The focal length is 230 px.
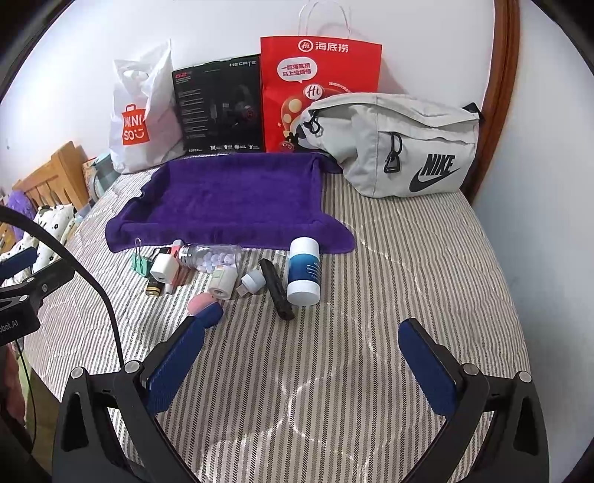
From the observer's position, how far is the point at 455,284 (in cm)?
27.2

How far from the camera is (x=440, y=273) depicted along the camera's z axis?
0.284 m

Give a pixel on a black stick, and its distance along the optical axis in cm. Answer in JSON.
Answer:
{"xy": [276, 290], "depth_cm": 24.9}

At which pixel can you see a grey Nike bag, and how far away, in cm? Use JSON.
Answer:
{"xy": [401, 145], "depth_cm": 29.2}

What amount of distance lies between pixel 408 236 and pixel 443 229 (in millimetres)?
85

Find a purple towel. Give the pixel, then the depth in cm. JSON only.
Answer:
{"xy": [230, 196], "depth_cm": 37.7}

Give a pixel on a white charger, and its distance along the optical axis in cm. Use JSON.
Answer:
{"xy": [163, 268], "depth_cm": 24.2}

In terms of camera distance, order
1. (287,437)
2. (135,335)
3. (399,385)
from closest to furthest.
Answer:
(287,437), (399,385), (135,335)

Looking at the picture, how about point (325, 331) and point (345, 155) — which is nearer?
point (325, 331)

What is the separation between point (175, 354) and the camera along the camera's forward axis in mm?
76

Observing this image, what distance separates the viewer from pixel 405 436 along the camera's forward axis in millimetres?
155

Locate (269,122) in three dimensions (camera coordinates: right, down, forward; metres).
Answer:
(-0.068, -0.273, 0.422)

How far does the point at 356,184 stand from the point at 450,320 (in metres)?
0.271

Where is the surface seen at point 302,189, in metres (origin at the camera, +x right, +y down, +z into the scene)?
(0.000, -0.110, 0.387)

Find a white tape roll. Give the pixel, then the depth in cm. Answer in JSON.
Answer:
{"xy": [222, 282], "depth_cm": 24.4}

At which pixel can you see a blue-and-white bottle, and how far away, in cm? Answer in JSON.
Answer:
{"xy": [303, 271], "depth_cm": 24.7}

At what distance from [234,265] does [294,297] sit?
0.084m

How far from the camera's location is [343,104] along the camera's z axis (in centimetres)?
29.3

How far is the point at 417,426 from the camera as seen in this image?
6.31 inches

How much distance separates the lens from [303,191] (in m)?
0.384

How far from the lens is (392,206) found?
37.5 cm

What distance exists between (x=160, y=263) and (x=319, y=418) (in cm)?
25.1

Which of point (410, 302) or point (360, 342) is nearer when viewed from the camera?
point (360, 342)
